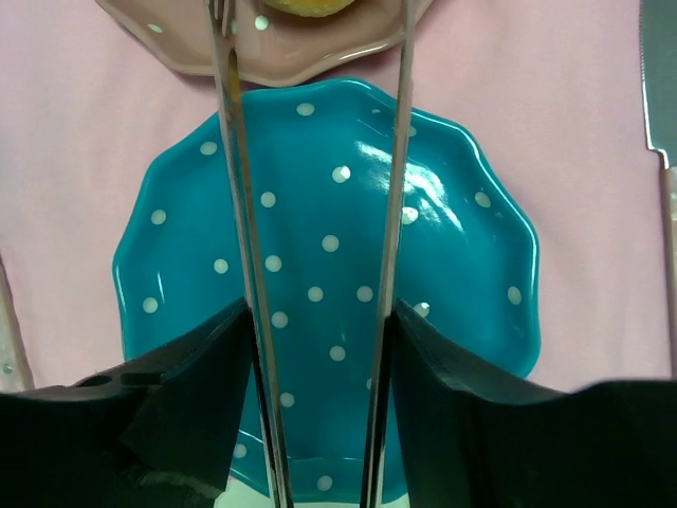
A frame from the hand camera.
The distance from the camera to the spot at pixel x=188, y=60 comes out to 18.7 cm.
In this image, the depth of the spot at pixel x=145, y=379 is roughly 7.6 cm.
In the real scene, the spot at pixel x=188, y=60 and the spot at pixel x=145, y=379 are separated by 16.2 cm, point to point.
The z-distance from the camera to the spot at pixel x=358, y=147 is 19.0 cm.
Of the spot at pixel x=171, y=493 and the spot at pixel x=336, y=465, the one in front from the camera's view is the spot at pixel x=171, y=493.
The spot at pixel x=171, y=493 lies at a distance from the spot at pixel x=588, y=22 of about 22.5 cm.
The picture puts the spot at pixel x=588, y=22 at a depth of 17.8 cm.
